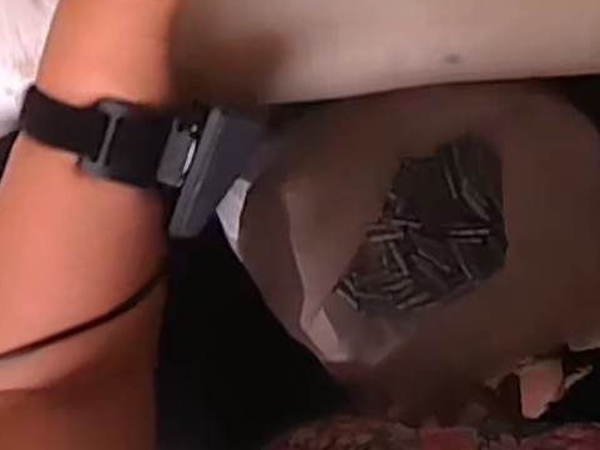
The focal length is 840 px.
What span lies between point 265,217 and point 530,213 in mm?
267

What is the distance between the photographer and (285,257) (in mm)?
738

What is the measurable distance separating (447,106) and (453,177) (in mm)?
162

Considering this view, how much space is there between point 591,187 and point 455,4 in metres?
0.379

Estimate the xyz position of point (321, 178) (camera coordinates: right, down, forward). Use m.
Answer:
(0.020, -0.044, 0.791)

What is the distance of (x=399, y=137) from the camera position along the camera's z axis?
78.3 centimetres

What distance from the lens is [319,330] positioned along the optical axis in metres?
0.871

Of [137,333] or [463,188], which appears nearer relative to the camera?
[137,333]

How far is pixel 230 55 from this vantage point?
0.443 m

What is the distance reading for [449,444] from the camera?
43.1cm

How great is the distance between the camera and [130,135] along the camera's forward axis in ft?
1.207

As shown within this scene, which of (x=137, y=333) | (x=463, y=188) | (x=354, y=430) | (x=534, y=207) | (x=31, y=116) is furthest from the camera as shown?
(x=463, y=188)

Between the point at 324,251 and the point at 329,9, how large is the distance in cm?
40.2

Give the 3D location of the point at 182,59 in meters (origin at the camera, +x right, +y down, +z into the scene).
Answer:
(-0.060, -0.085, 0.431)

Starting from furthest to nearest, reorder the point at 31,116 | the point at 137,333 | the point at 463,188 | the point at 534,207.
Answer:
the point at 463,188
the point at 534,207
the point at 137,333
the point at 31,116

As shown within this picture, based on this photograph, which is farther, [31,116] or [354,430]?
[354,430]

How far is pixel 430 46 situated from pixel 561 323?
1.326 feet

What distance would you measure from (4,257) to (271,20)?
0.601 feet

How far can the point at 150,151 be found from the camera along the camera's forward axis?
38.0cm

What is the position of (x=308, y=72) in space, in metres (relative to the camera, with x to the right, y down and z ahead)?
(0.005, -0.083, 0.458)

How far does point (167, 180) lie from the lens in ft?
1.307

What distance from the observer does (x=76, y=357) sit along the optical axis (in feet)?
1.273

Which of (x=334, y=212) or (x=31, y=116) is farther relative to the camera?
(x=334, y=212)
